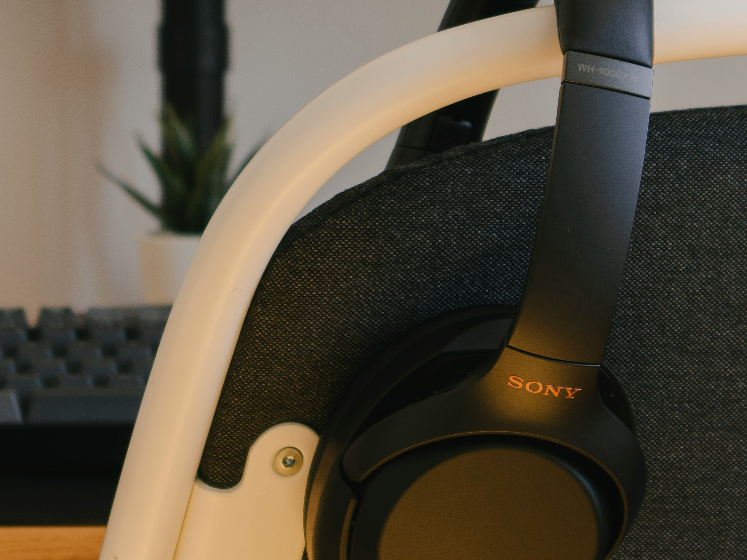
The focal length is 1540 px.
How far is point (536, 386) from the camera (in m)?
0.34
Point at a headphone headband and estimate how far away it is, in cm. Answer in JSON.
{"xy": [587, 101], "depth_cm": 33.9}
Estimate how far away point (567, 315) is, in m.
0.34
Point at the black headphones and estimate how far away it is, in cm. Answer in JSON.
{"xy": [506, 387], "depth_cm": 34.1}
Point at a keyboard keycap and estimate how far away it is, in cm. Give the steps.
Position in the image: (83, 405)
Edge pixels: (30, 409), (137, 405)
Size in pixels = √((137 − 30)² + (409 − 405)²) = 107 px
Real size ≈ 4.4 cm
Distance from the camera = focal length × real size ÷ size in pixels = 1540 × 4.4 ÷ 107 = 63.3 cm
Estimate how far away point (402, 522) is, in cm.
35.0
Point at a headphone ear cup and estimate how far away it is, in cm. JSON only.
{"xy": [478, 543], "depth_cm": 35.1}
